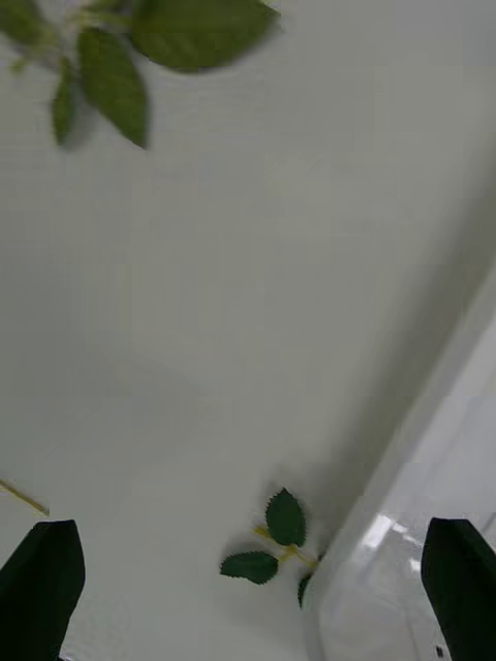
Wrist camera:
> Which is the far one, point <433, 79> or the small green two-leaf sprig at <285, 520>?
the small green two-leaf sprig at <285, 520>
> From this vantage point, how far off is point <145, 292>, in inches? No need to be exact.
10 inches
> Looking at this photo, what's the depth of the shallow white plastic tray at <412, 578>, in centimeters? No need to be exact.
26 centimeters
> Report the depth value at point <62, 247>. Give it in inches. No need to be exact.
10 inches
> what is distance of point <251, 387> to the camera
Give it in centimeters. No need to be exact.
25 centimeters
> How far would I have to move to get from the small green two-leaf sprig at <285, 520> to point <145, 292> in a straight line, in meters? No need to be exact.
0.17 meters
